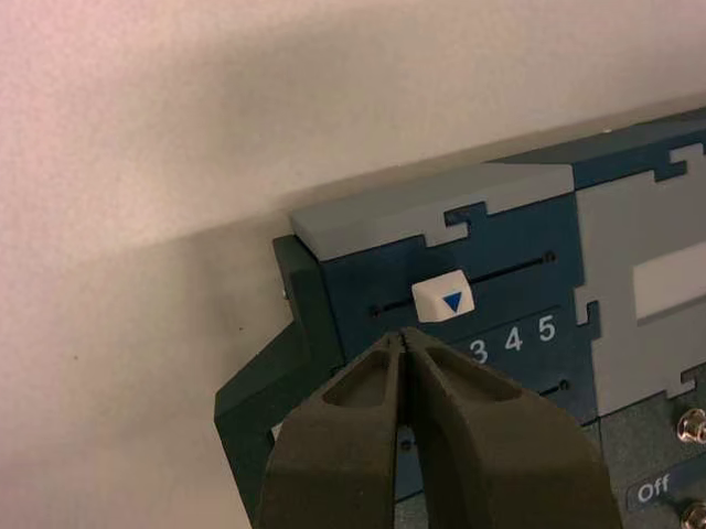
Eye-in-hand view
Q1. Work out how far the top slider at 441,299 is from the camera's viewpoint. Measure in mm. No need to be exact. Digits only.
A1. 154

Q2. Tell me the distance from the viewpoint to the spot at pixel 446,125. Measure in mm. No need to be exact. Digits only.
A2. 247

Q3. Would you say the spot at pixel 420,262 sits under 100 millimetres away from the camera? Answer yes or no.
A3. no

